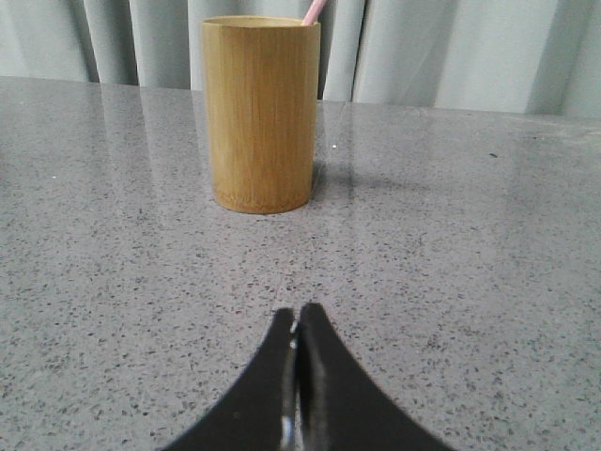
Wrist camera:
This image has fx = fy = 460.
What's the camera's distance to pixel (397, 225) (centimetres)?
33.3 centimetres
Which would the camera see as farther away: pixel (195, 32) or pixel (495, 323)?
Pixel (195, 32)
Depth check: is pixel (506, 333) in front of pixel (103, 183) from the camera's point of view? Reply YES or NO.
YES
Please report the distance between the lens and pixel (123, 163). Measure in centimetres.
42.2 centimetres
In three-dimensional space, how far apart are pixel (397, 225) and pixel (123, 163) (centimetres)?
25.3 centimetres
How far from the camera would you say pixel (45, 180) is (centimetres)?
38.2 centimetres
